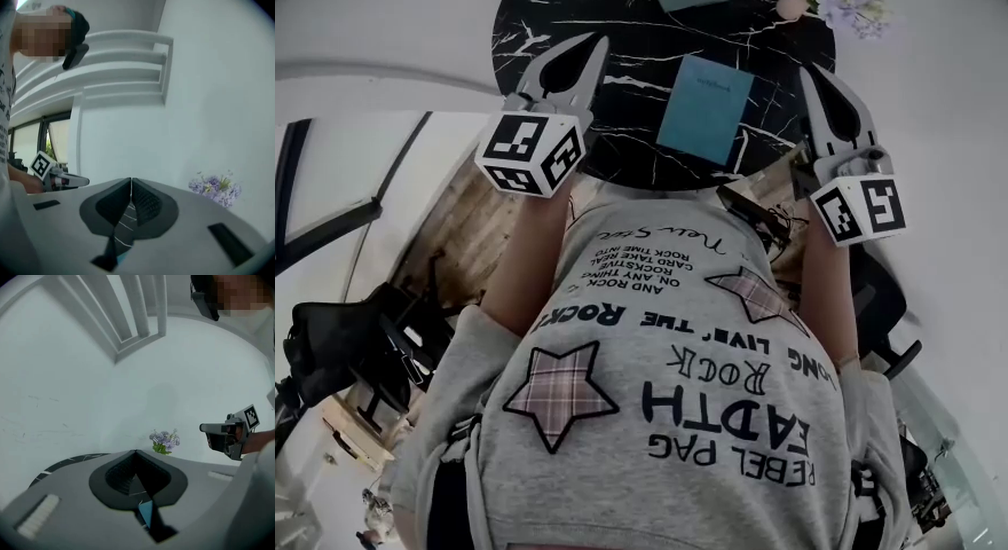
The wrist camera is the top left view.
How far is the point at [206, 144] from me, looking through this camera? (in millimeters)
About 393 millimeters.
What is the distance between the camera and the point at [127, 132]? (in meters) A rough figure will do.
About 0.78 meters.
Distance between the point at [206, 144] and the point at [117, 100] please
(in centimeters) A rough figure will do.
About 88 centimeters.
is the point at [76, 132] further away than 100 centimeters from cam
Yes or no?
No.
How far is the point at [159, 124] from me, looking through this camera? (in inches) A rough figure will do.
About 33 inches.
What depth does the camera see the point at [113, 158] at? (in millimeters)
About 718 millimeters.
